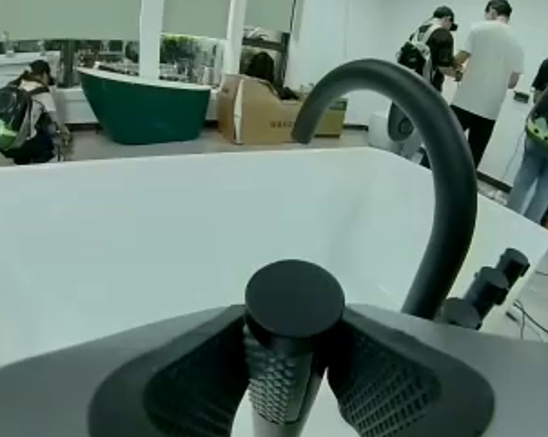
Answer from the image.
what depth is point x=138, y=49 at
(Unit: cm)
about 237.4 cm
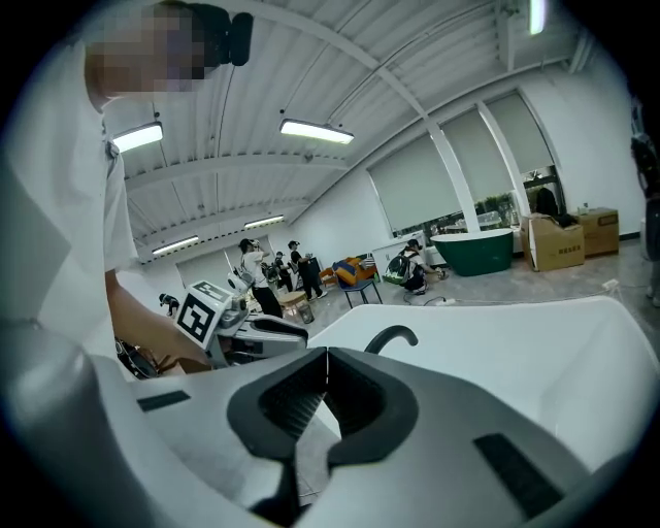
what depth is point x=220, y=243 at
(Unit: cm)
about 382.9 cm
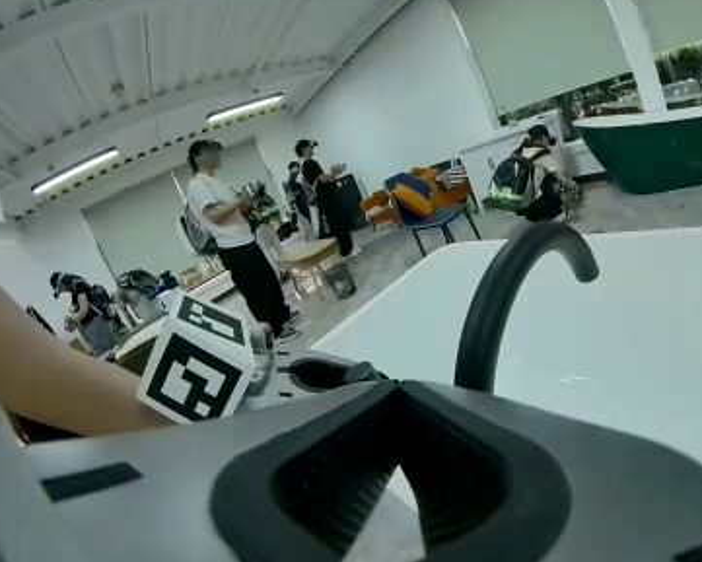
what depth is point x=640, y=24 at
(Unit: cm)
about 109.0 cm
